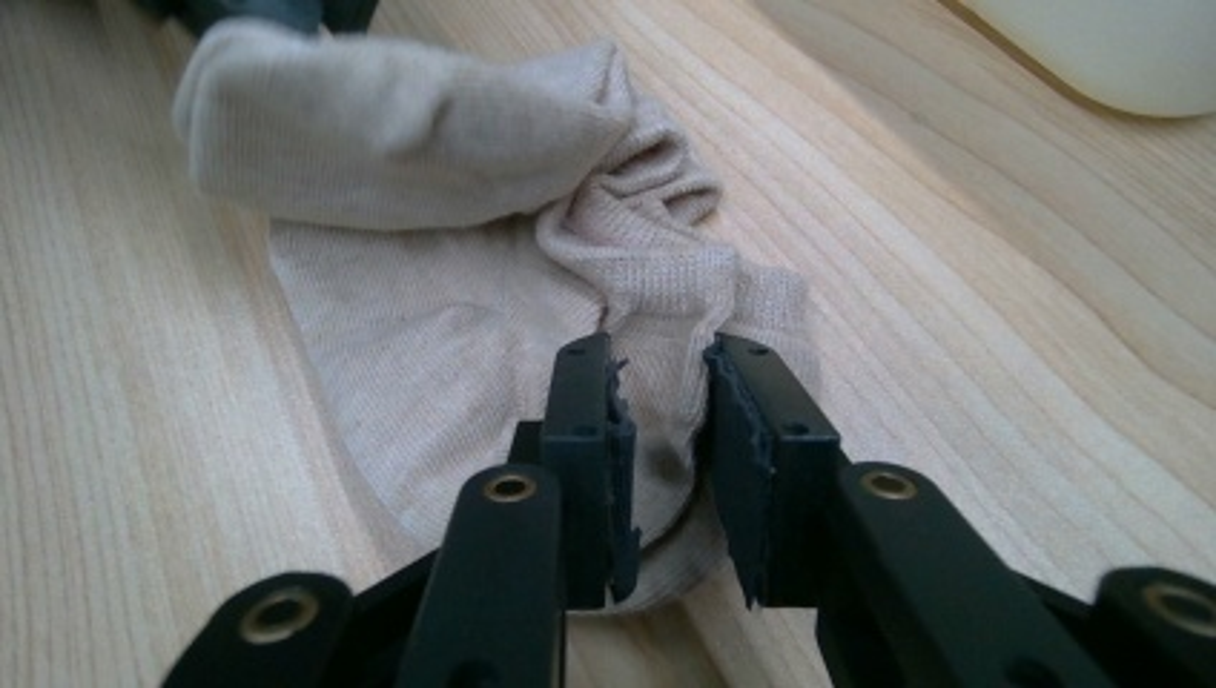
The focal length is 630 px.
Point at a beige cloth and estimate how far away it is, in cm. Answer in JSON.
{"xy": [511, 176], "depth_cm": 10.0}
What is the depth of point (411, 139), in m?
0.091
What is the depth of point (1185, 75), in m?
0.128
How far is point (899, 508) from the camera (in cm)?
6.0
